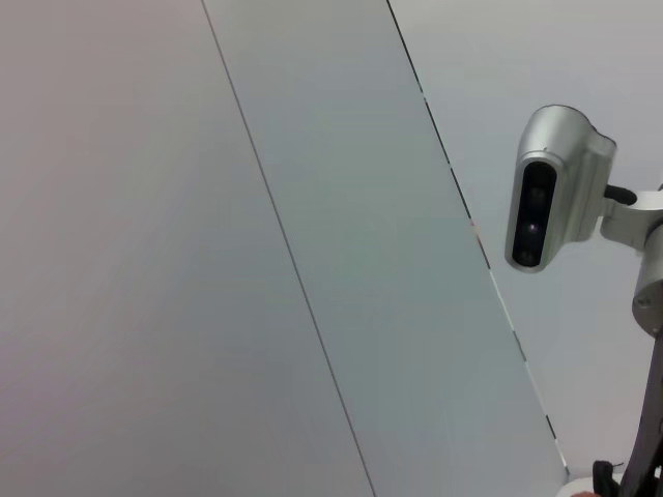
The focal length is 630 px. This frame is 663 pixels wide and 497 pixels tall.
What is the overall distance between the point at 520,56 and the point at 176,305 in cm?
57.3

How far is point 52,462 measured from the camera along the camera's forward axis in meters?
0.352

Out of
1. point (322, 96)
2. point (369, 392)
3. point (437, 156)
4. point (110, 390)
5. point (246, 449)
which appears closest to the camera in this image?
point (110, 390)

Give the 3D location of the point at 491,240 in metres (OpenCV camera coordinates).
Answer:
(0.227, -0.014, 0.861)

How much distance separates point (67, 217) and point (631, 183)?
645mm

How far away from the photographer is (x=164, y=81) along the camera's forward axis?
1.682 ft

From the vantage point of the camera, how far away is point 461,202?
0.866 meters

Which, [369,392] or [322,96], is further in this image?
[322,96]

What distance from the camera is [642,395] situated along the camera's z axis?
2.607 ft

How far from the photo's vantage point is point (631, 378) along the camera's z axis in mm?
797

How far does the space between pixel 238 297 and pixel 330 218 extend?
0.535 feet

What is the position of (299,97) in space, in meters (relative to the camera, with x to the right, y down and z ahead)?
(-0.026, -0.159, 0.652)

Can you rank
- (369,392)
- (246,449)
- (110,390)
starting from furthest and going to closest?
1. (369,392)
2. (246,449)
3. (110,390)

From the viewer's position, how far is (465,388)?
2.348 feet

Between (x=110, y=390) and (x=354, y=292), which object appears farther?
(x=354, y=292)

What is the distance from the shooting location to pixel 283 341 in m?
0.519

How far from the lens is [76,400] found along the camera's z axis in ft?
1.225

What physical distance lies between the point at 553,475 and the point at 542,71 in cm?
50.9

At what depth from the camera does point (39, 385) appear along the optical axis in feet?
1.182

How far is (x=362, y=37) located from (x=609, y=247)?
0.405 metres

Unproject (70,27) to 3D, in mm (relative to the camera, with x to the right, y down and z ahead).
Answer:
(-183, -162, 460)

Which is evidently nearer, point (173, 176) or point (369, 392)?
point (173, 176)

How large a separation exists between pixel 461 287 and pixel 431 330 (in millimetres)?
110
